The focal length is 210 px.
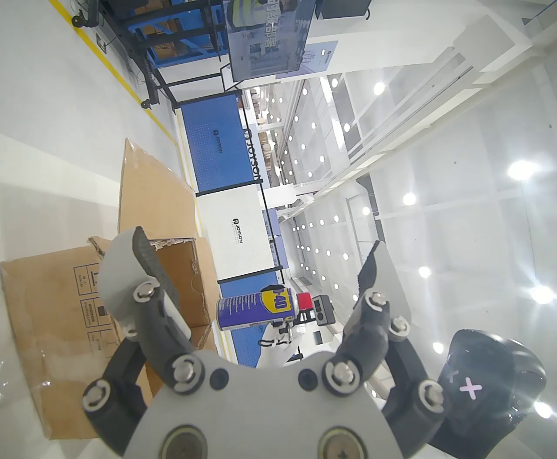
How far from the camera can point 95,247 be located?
229 mm

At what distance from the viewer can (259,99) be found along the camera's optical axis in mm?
6025

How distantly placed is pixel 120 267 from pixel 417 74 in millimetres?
5639

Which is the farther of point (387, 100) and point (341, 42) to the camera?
point (387, 100)

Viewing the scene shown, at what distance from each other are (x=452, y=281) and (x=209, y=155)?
5258mm

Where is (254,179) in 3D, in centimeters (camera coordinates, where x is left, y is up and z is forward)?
(18.5, 82.5, 321.1)

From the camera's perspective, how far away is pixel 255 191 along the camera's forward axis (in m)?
3.227

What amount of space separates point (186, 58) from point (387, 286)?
3.249m

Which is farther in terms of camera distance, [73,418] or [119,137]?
[119,137]

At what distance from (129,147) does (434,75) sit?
5520 millimetres

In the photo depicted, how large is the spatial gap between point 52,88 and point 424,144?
5519 mm

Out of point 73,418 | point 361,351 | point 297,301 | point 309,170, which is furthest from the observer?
point 309,170

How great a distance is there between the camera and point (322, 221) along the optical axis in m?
7.140

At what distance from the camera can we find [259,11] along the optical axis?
160.8cm

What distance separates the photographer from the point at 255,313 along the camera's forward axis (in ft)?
1.346

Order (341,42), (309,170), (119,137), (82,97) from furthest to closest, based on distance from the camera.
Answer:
(309,170), (341,42), (119,137), (82,97)

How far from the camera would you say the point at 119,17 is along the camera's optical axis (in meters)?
1.595

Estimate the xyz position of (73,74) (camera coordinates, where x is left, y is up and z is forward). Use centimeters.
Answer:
(119.7, 98.5, 116.2)

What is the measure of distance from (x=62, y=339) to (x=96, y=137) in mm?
1596

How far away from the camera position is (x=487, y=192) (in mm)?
3788

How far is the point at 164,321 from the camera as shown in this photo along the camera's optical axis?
7.5 centimetres

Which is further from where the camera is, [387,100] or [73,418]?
[387,100]

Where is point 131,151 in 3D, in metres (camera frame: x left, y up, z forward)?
(0.151, 0.092, 0.227)
